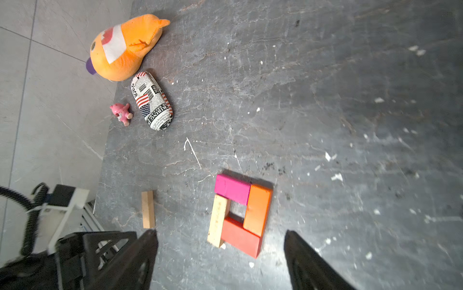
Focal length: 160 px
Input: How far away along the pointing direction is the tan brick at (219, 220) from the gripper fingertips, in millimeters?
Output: 121 mm
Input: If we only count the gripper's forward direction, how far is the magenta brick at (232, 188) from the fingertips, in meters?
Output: 0.135 m
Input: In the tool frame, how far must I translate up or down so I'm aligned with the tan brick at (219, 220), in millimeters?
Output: 130 mm down
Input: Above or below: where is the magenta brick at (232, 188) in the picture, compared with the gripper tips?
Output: Above
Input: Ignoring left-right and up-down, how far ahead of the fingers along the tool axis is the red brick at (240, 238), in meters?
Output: 0.094 m
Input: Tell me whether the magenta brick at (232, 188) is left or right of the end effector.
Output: Right
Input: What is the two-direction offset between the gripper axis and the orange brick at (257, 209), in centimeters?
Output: 4.7 cm right; 9.0 cm down
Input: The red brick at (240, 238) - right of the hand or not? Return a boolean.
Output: True
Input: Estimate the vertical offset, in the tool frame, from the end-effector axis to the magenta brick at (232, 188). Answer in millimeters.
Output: 81 mm down
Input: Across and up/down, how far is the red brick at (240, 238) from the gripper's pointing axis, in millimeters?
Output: 25 mm right; 134 mm down
